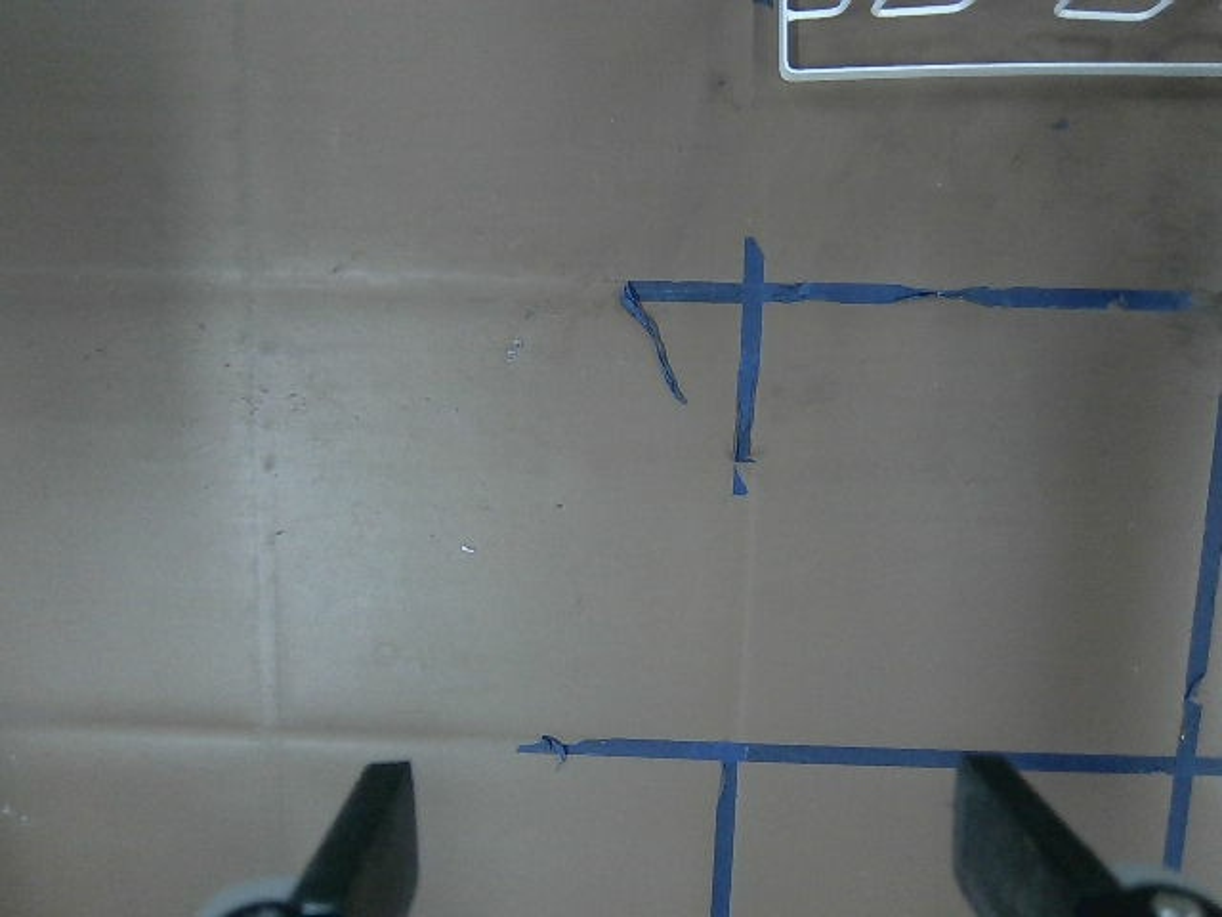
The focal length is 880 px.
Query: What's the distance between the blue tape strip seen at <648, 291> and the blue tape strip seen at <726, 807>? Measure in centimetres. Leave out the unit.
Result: 27.8
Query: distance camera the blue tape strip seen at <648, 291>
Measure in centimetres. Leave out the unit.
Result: 44.0
